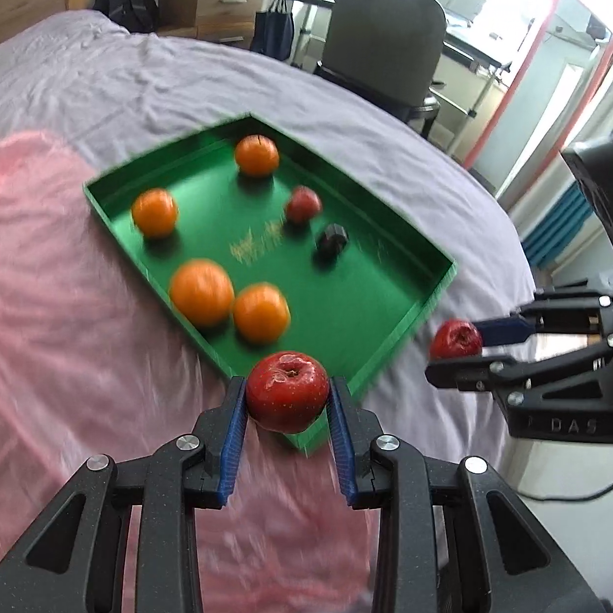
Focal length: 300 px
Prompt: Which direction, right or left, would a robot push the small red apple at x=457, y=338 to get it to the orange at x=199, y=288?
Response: left

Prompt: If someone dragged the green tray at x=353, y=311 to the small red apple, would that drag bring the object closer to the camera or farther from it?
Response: closer

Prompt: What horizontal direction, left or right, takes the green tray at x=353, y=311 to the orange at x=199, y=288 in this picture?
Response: left

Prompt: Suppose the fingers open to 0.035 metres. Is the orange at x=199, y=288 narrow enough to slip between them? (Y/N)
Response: N

